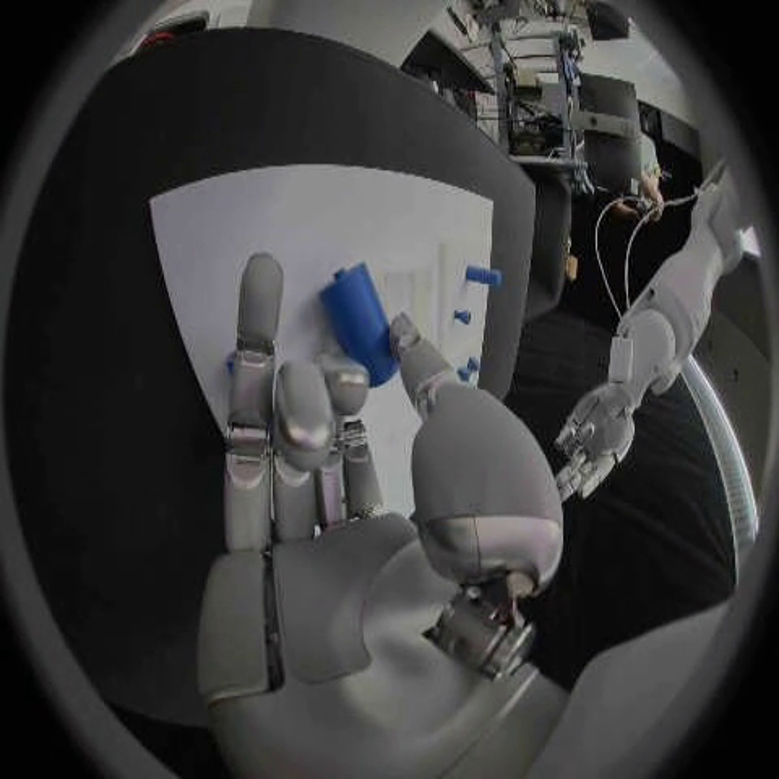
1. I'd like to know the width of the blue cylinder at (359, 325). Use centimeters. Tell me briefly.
Looks like 3.3 centimetres.
